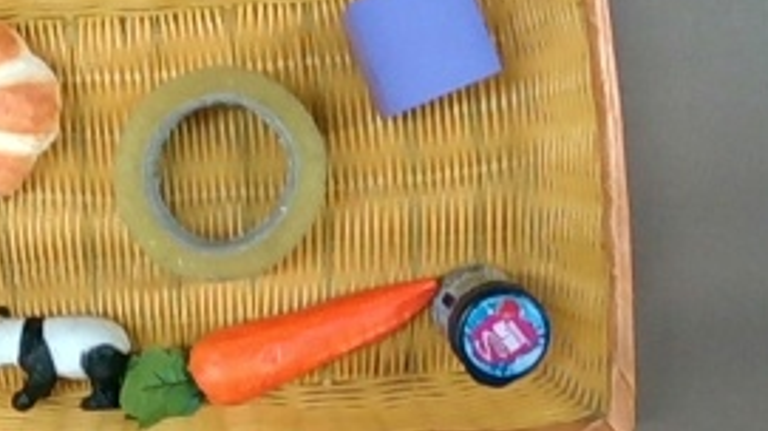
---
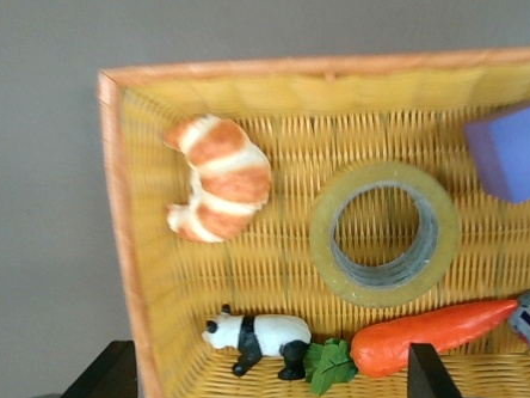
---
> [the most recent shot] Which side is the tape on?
right
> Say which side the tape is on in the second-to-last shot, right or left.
left
